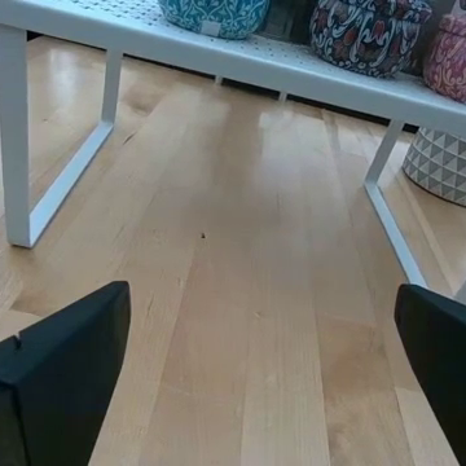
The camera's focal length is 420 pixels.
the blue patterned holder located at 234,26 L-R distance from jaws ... 7 millimeters to the left
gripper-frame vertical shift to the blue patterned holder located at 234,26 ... 79 millimeters up
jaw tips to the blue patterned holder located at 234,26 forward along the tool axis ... 142 millimeters
